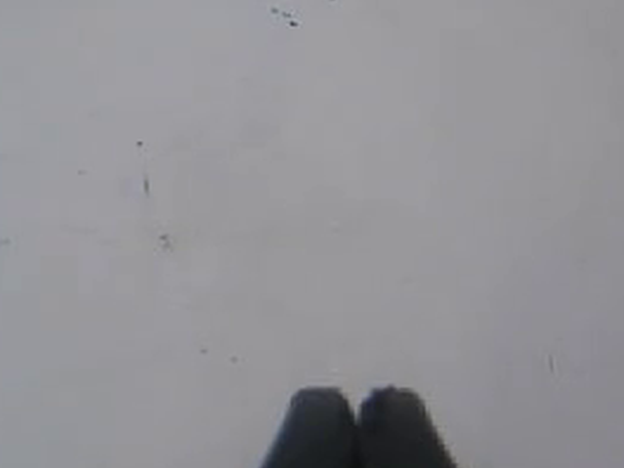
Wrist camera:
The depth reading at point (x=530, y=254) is 11.4 inches.
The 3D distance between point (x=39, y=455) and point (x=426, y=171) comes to 4.7 inches.
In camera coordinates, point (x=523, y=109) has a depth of 12.5 inches.
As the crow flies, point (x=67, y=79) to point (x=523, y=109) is 4.8 inches.
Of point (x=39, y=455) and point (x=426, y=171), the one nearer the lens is point (x=39, y=455).
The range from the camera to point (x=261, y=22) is 12.7 inches.
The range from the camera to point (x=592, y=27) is 13.4 inches.
